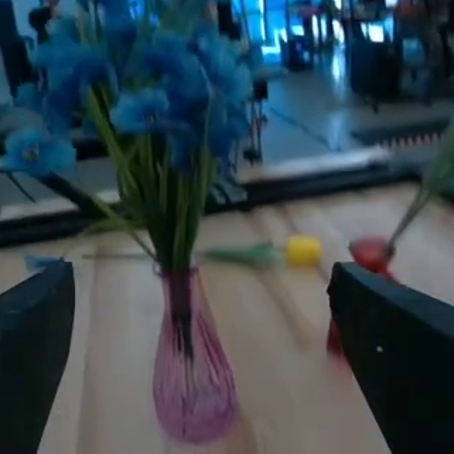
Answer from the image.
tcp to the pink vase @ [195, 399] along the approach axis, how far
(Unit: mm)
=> 177 millimetres
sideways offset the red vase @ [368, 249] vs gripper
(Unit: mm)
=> Right 161 millimetres
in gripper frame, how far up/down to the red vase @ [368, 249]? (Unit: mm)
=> Down 116 millimetres
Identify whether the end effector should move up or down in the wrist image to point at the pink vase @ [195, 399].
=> Down
